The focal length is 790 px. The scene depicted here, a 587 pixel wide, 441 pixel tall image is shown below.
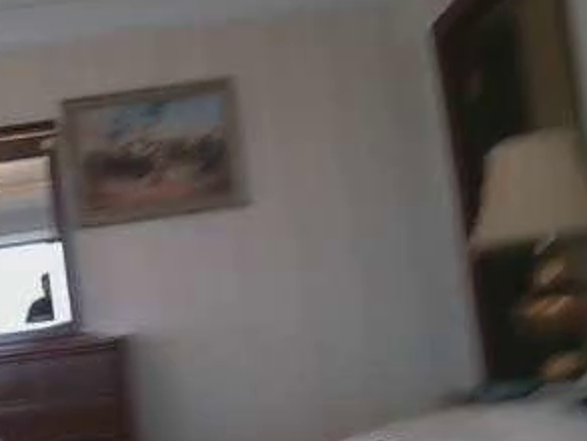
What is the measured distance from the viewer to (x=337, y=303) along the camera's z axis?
358.5 centimetres

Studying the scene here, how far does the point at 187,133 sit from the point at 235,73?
35.4 cm

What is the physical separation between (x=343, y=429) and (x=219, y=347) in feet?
2.159

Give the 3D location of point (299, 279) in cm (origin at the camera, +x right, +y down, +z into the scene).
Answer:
(2.0, 26.9, 357.2)

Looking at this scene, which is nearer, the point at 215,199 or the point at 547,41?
the point at 547,41

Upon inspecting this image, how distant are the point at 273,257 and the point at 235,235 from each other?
19.7 centimetres

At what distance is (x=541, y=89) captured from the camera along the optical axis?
2.779 meters

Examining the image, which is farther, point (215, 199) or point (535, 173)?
point (215, 199)

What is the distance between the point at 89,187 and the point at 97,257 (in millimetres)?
320

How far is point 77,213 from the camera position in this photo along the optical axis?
3448 mm

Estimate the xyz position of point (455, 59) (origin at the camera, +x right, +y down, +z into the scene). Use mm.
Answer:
(682, -690, 3617)

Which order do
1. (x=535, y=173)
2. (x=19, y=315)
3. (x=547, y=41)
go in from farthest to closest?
1. (x=19, y=315)
2. (x=547, y=41)
3. (x=535, y=173)

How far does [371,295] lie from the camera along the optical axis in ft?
11.847

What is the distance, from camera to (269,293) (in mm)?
3544

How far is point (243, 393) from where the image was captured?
3473 millimetres

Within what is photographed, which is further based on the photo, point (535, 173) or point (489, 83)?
point (489, 83)

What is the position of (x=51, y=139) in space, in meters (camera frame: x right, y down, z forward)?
(-1.086, -0.368, 3.441)

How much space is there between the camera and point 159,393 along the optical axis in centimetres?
341.7

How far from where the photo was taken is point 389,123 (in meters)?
3.724

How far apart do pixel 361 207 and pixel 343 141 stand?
311mm

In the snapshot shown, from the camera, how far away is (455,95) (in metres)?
3.632

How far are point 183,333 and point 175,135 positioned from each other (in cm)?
89.9

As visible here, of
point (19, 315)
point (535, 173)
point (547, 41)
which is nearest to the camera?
point (535, 173)
